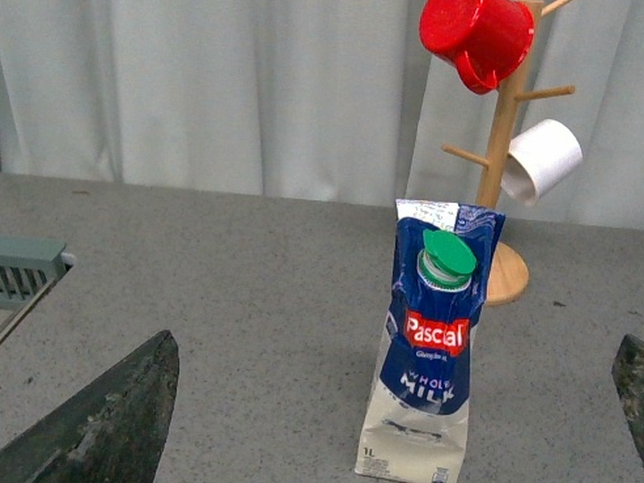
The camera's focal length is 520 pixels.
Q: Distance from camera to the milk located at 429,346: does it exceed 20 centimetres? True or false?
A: true
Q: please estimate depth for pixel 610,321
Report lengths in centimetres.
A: roughly 53.3 centimetres
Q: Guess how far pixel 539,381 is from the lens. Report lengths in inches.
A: roughly 18.1 inches
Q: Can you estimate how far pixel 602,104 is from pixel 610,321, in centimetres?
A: roughly 26.5 centimetres
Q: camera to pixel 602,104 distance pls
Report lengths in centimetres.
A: roughly 61.6 centimetres
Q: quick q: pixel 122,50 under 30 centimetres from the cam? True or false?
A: false
